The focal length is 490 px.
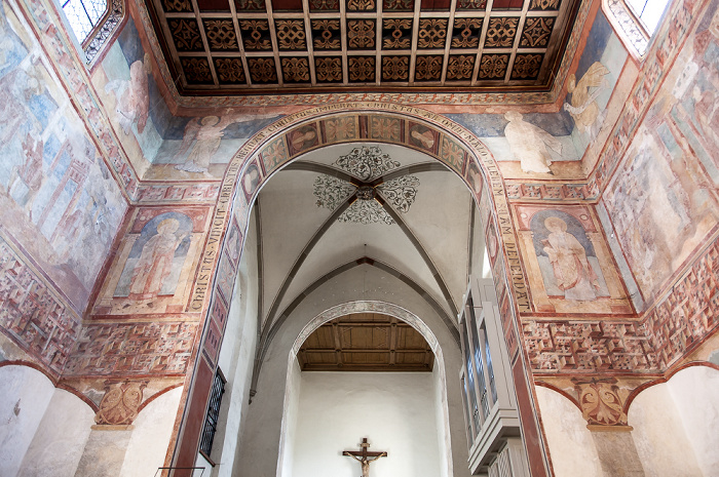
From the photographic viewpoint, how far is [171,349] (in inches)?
240

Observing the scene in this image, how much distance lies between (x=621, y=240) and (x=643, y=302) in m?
0.95

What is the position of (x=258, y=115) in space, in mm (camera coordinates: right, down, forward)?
(-1909, -2326, 9312)

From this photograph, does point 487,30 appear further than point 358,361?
No

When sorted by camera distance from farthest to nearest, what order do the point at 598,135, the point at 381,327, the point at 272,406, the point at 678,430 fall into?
1. the point at 381,327
2. the point at 272,406
3. the point at 598,135
4. the point at 678,430

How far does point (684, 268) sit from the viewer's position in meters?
5.41

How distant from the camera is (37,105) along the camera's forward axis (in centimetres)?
564

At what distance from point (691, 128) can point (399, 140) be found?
5.26 m

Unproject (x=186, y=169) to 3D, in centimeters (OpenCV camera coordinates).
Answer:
(-291, -116, 830)

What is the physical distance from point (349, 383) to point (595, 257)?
42.5ft

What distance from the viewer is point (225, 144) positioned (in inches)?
344

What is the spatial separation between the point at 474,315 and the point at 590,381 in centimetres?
317

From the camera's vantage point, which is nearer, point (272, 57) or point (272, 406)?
point (272, 57)

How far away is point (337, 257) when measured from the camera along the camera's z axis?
14.0 m

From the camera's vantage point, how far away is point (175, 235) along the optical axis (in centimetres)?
734

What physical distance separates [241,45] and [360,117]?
2.52 meters

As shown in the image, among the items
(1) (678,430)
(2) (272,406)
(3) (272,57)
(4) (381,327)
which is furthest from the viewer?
(4) (381,327)

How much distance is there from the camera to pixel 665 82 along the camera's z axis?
19.5 ft

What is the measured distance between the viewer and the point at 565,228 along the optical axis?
7316 mm

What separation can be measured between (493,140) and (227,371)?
7.60 meters

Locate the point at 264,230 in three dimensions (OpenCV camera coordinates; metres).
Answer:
(-2.47, -0.21, 12.84)

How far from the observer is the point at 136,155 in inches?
315

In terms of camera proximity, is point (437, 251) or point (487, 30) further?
point (437, 251)
